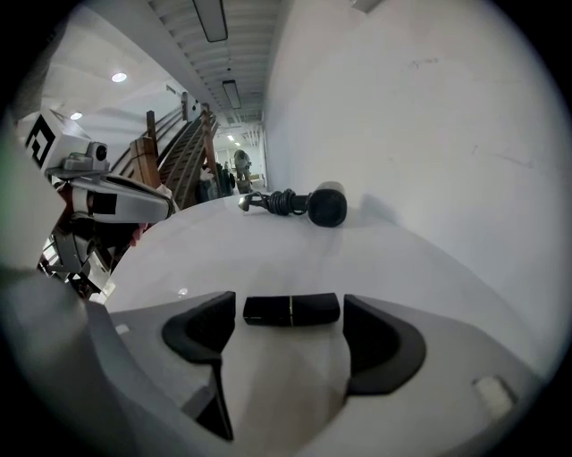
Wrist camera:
Tell me: the point at (244, 128) or the point at (186, 158), which is nearer the camera? Answer in JSON.
Answer: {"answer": "point at (186, 158)"}
What distance is the point at (206, 157) from the camera at, in metres? Round it. Answer in JSON.
Answer: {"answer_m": 2.3}
How far into the scene is the point at (407, 281), counting from the camera, in metres? Round it. Answer in JSON.
Answer: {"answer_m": 0.1}
